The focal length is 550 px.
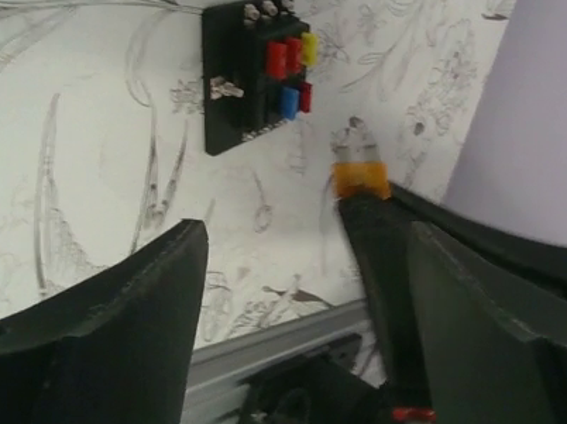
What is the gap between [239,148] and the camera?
34.6cm

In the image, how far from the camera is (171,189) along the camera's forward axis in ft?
1.02

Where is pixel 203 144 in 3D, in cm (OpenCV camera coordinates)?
(-4.6, -3.9, 31.9)

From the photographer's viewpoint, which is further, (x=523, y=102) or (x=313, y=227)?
(x=523, y=102)

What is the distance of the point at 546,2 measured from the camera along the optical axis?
0.67m

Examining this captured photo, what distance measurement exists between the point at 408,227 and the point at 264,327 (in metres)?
0.30

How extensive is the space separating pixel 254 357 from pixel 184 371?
0.34m

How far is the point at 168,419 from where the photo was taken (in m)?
0.12

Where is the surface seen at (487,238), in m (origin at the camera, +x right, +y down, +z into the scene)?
(0.073, 0.010, 0.195)

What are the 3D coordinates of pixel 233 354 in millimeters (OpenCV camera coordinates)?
(-38, 109, 437)

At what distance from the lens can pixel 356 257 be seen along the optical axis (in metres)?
0.19

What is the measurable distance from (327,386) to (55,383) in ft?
1.54

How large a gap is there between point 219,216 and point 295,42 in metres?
0.12

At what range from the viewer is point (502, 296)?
0.09 metres

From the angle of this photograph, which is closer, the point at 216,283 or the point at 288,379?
the point at 216,283

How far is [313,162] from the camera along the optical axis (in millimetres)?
423

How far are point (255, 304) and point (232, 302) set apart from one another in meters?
0.03

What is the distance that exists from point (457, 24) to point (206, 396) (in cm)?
42.2

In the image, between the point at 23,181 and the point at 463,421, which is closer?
the point at 463,421

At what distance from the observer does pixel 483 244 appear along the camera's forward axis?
0.631 feet

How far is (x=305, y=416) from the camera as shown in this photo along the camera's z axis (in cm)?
52.2

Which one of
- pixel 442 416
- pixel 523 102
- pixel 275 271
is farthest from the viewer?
pixel 523 102

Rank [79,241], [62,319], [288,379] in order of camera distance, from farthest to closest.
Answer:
[288,379] > [79,241] > [62,319]
